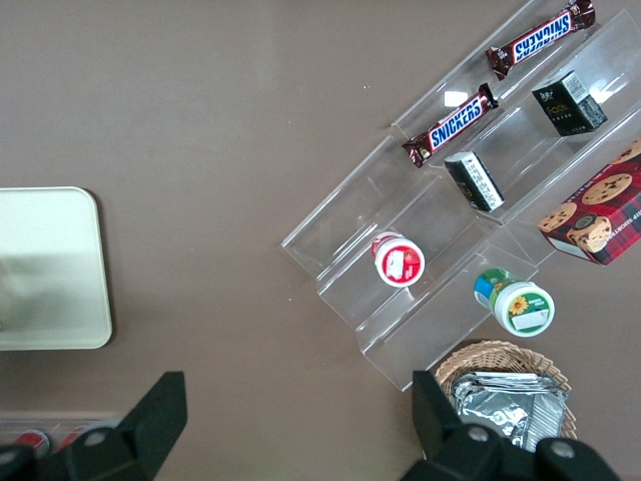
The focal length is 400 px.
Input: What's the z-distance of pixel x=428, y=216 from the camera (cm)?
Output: 59.2 cm
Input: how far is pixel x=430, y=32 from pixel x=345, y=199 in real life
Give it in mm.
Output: 258 mm
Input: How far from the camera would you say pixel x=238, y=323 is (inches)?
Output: 24.6 in
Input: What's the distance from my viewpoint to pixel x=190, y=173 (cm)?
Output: 58.5 cm
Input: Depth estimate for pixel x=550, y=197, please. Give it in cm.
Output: 46.4 cm
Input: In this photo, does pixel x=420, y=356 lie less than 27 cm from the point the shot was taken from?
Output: no
